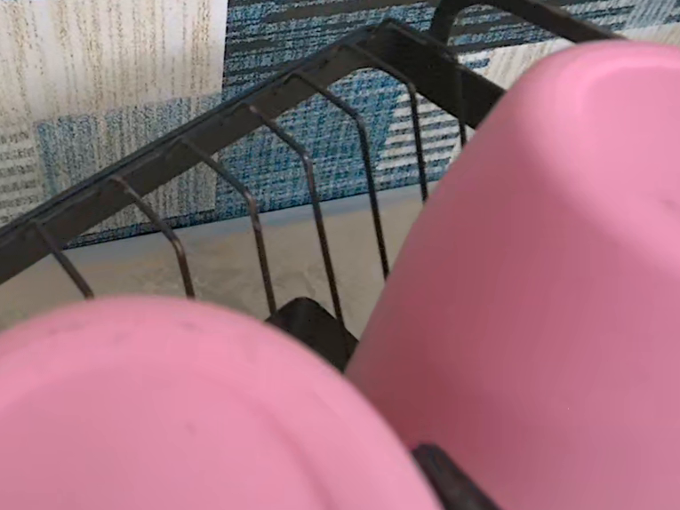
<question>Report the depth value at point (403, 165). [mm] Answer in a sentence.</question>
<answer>Point (403, 165) sits 532 millimetres from the camera.</answer>
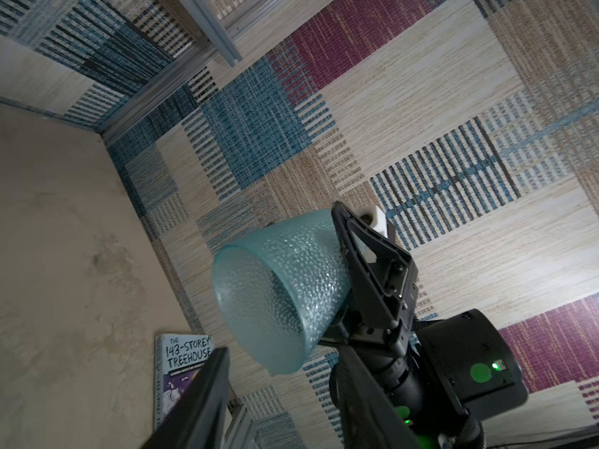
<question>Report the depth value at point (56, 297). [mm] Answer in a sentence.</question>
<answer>Point (56, 297) sits 361 millimetres from the camera.</answer>
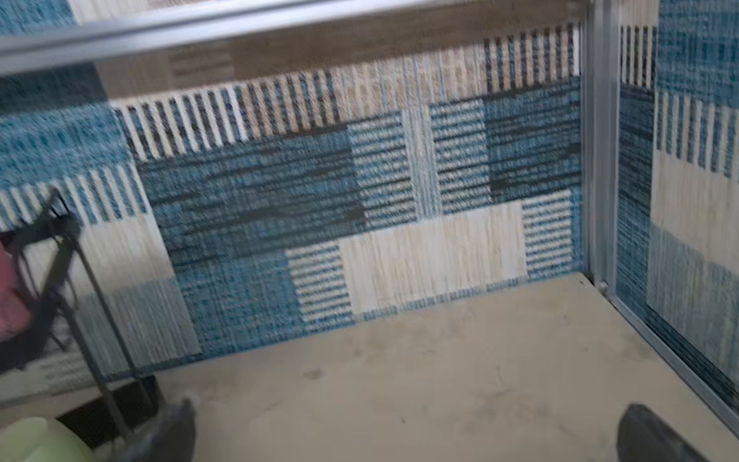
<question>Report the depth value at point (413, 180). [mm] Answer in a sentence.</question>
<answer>Point (413, 180) sits 560 millimetres from the camera.</answer>
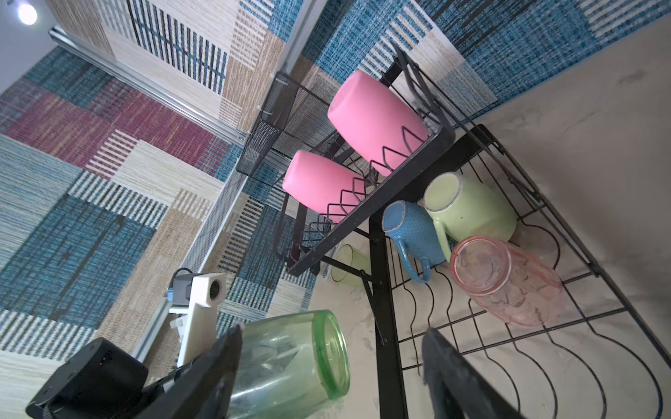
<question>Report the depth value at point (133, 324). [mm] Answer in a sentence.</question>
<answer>Point (133, 324) sits 619 millimetres from the camera.</answer>
